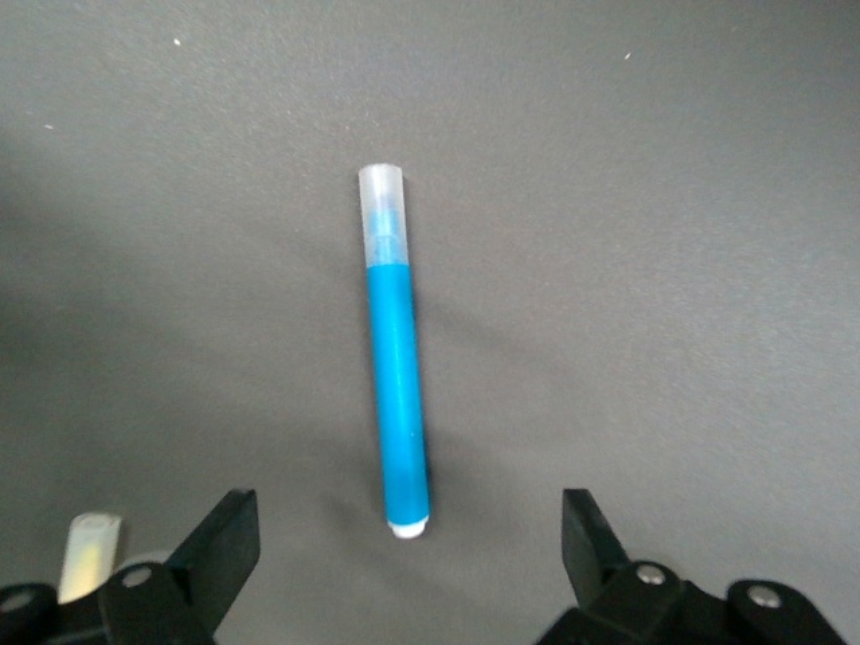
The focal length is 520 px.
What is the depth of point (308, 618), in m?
0.20
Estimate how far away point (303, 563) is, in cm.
19.8
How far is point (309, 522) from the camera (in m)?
0.20
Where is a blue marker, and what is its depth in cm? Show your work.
Location: (383, 214)
Edge pixels: (379, 164), (410, 537)
Span in the image = sqrt((410 - 379)^2 + (537 - 164)^2) = 374 px
Actual span ≈ 13.3 cm
Distance from the camera = focal length * actual span / span in the image = 520 * 13.3 / 374 = 18.5 cm
